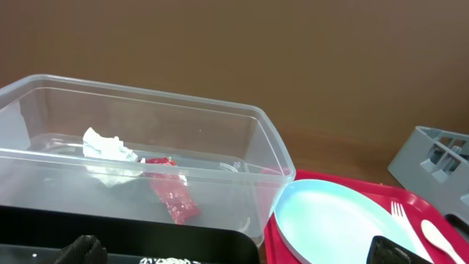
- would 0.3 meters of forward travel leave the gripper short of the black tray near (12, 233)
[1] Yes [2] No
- [2]
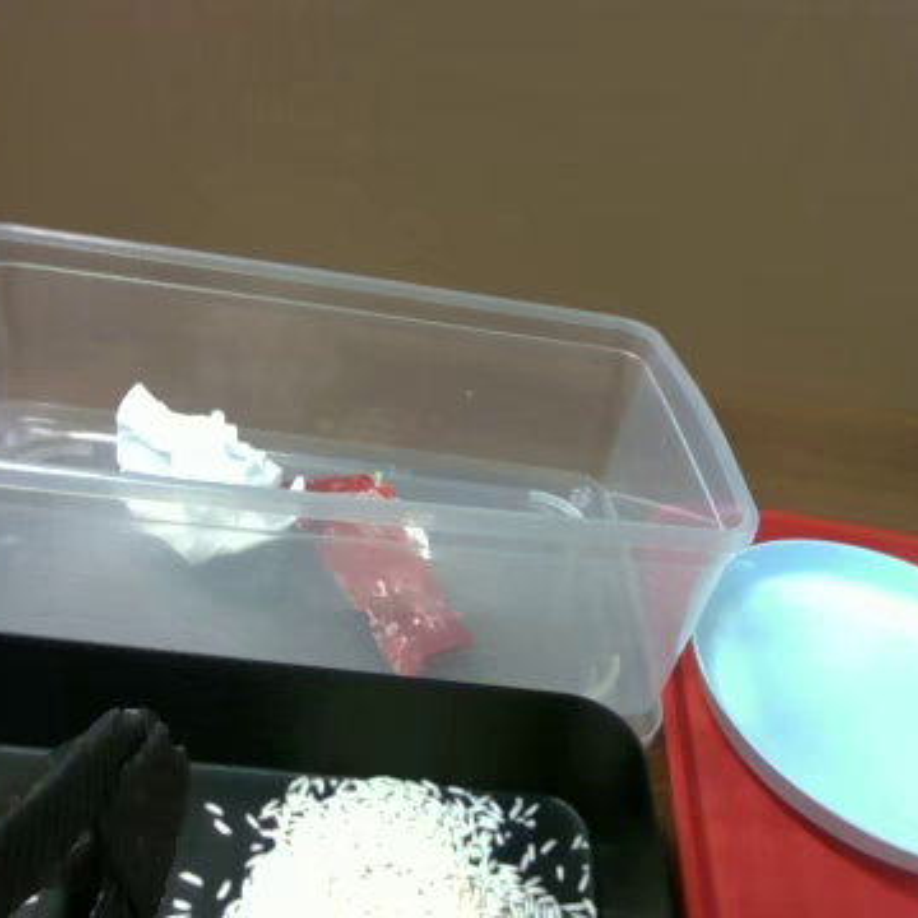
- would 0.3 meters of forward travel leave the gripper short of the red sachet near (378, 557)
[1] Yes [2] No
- [2]
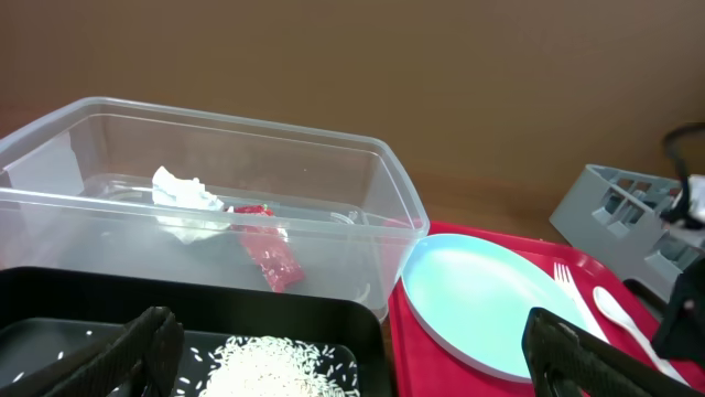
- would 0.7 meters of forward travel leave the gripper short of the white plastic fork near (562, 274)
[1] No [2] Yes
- [1]
